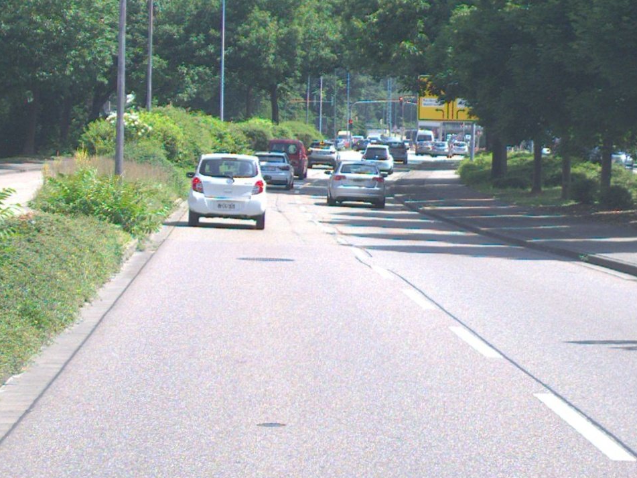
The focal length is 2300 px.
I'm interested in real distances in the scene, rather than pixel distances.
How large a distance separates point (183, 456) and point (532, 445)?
191cm

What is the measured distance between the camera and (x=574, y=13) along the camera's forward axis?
46488 millimetres

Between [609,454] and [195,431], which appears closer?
[609,454]

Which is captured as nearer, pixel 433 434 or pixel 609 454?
pixel 609 454

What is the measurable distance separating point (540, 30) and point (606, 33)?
54.2ft

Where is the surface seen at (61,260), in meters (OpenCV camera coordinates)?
(-2.50, 0.21, 22.41)

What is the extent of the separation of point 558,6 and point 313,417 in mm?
34402

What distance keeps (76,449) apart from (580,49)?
35.3m

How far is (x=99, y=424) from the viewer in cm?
1300

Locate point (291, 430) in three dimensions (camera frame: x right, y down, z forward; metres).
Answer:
(-0.15, 1.06, 12.89)

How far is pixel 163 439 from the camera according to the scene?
40.5ft

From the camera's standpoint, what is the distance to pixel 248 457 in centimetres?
1174

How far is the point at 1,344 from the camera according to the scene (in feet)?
49.2

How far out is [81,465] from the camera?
11.2 metres

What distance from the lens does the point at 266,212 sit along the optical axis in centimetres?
4671

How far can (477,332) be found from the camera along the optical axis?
2013 centimetres

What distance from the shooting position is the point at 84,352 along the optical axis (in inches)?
686

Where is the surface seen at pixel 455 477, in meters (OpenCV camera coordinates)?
(0.65, 1.13, 10.98)

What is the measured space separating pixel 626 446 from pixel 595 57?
34539 millimetres

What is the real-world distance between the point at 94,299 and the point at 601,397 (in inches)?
258
